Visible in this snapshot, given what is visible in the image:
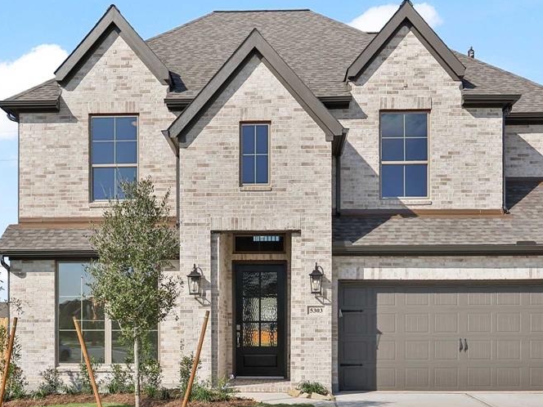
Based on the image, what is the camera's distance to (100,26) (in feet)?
56.1

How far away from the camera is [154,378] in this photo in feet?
47.0

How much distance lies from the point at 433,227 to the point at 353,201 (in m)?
2.04

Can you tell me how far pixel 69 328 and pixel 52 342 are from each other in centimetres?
46

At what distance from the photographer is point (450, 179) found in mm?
16309

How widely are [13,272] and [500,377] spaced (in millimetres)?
11174

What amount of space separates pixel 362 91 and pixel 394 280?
15.5ft

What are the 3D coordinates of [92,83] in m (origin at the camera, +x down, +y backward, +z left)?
(-2.89, -17.08, 4.29)

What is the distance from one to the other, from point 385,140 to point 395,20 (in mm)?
2910

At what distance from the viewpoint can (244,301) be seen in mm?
16634

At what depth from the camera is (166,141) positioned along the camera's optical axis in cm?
1678

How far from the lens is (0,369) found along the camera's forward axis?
577 inches

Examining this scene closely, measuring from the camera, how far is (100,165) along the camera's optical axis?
55.8 ft

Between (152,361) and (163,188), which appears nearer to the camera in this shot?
(152,361)

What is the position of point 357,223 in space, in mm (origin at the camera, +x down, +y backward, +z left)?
(464, -15902, -2001)

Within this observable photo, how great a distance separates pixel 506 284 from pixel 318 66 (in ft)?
24.6

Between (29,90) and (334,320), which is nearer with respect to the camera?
(334,320)

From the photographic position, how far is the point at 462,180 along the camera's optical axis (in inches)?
640

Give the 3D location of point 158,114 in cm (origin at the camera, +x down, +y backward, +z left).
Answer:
(-216, -1692, 271)

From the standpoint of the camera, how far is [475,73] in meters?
18.0
